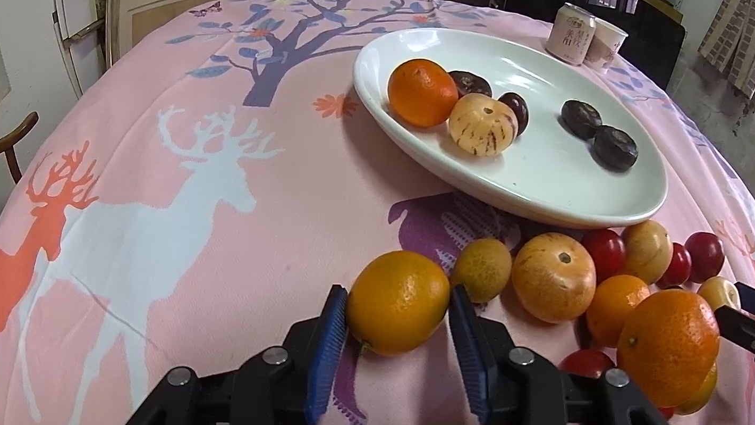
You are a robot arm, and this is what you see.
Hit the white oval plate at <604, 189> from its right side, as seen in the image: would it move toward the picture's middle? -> yes
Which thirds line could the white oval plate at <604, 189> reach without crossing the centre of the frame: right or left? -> right
